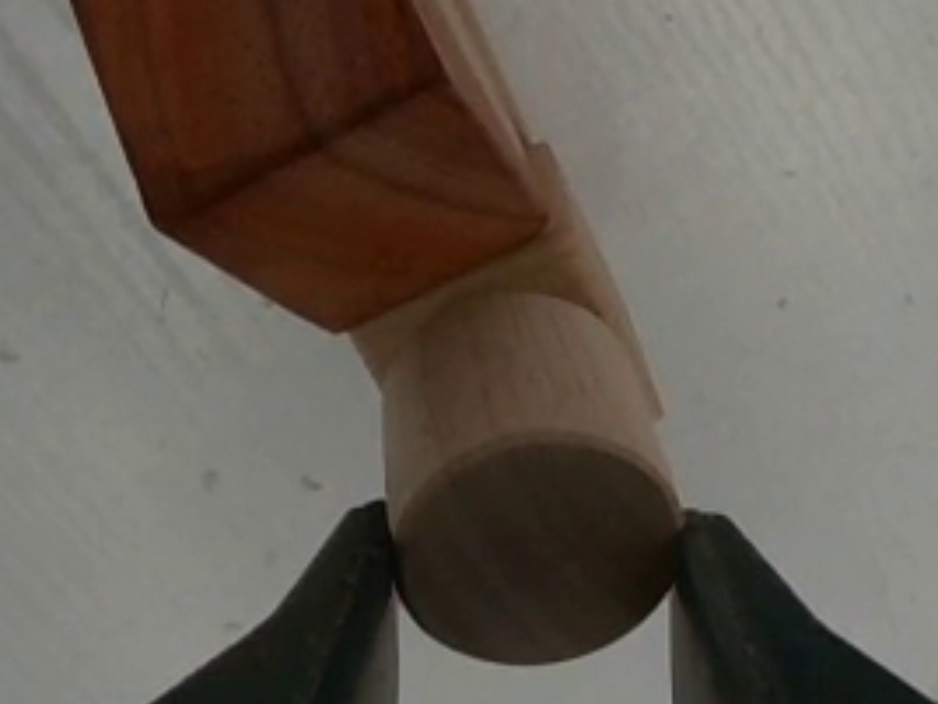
Actual length of the pale round dowel at (526, 485), please. Answer in a sentence. Answer: It comes to about 4 centimeters.
Does the width of the pale round dowel at (526, 485) exceed 1 centimeter? Answer: Yes
What depth does the camera see the pale round dowel at (526, 485) at? Answer in a sentence. Answer: That's 13 centimeters.
